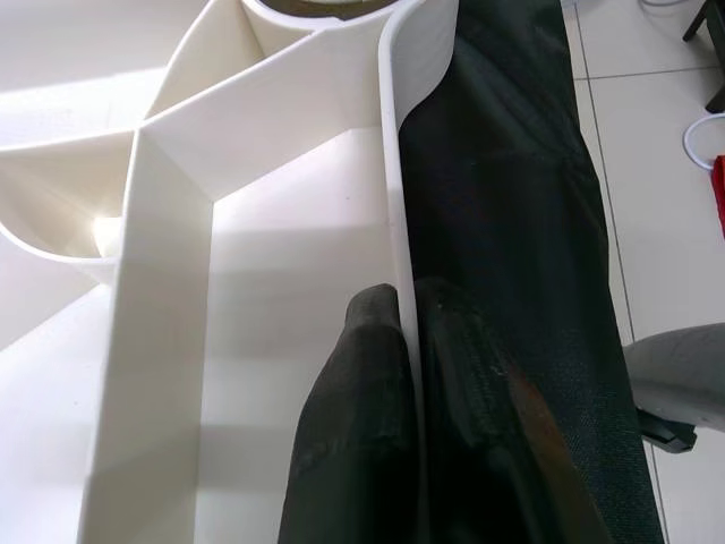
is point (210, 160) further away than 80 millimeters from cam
Yes
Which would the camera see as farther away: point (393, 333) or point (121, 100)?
point (121, 100)
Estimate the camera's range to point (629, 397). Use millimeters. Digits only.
103
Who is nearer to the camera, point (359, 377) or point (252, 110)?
point (359, 377)
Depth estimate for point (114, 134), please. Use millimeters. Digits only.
137
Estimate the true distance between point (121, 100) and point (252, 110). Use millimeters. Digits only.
96
